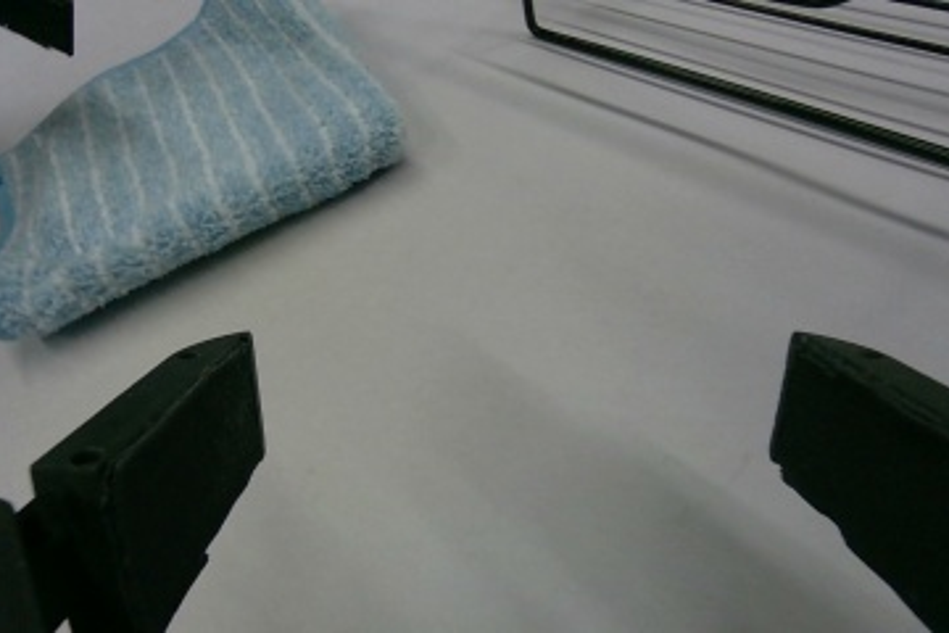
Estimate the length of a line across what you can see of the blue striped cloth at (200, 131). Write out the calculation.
Real size ≈ 15.0 cm
Endpoints: (2, 227), (353, 58)
Size in the image = √((353 − 2)² + (227 − 58)²) = 390 px
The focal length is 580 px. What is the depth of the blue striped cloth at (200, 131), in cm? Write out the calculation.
Depth = focal length × real size ÷ size in the image = 580 × 15.0 ÷ 390 = 22.3 cm
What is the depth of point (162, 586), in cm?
6.3
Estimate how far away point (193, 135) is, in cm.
22.2
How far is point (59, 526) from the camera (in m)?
0.055
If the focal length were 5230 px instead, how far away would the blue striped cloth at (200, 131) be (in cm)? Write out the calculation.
Depth = focal length × real size ÷ size in the image = 5230 × 15.0 ÷ 390 = 201.2 cm
